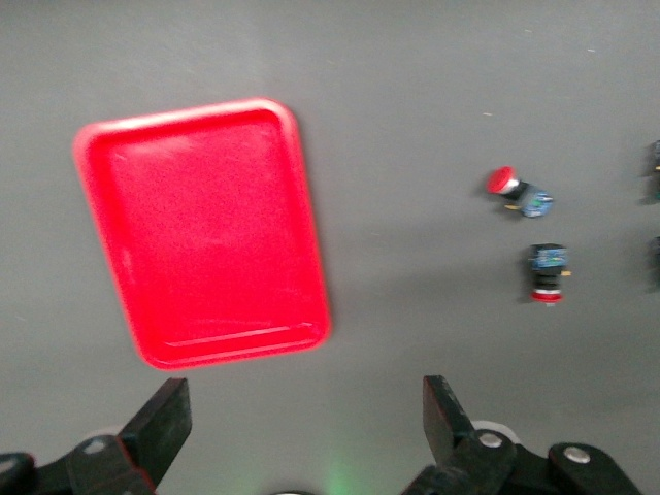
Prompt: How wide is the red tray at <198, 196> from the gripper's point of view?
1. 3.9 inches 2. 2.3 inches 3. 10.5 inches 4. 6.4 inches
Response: 3. 10.5 inches

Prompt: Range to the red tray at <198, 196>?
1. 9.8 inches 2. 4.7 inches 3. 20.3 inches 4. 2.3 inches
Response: 3. 20.3 inches

